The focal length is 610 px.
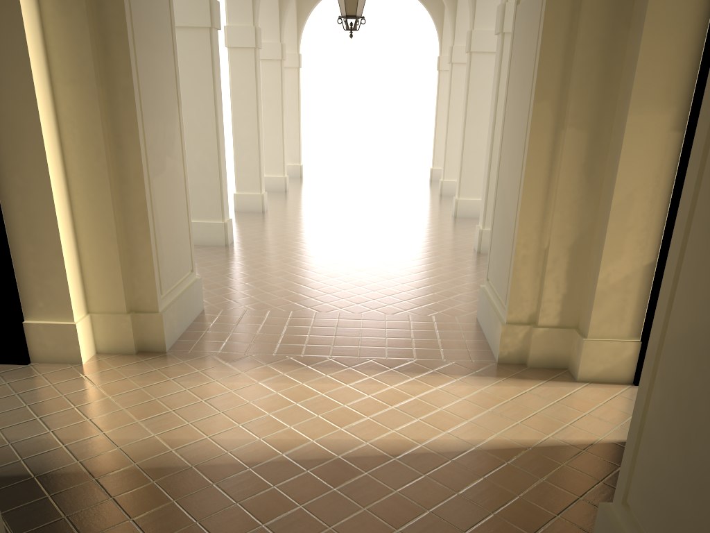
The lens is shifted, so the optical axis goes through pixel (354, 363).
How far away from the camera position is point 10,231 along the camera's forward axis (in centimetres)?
566

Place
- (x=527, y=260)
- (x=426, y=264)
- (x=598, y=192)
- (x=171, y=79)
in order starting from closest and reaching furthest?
(x=598, y=192)
(x=527, y=260)
(x=171, y=79)
(x=426, y=264)

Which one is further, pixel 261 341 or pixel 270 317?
pixel 270 317

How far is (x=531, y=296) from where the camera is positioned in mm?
6118

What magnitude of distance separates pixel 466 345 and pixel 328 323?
67.0 inches

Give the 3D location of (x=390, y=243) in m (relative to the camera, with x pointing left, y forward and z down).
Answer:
(-0.68, 11.71, -2.30)

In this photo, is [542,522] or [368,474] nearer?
[542,522]

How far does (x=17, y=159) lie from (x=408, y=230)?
8688 mm

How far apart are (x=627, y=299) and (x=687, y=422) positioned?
11.1 feet

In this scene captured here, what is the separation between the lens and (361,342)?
683 centimetres

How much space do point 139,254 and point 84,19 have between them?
206 cm

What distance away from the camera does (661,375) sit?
2851 millimetres

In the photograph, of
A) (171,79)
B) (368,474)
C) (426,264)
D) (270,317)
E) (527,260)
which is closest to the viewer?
(368,474)

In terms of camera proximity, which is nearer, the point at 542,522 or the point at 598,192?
the point at 542,522

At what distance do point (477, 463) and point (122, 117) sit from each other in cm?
442

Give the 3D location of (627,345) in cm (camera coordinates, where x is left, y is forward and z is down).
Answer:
(-260, 580, -17)

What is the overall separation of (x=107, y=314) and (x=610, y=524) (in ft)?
16.8

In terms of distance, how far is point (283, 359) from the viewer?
6.33 m

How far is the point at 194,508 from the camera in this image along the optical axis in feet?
13.1

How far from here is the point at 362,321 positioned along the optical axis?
24.6ft

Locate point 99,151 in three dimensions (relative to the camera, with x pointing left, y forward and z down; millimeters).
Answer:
(2371, 5636, -1964)

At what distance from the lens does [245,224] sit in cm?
1327

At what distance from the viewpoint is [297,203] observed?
1616 centimetres
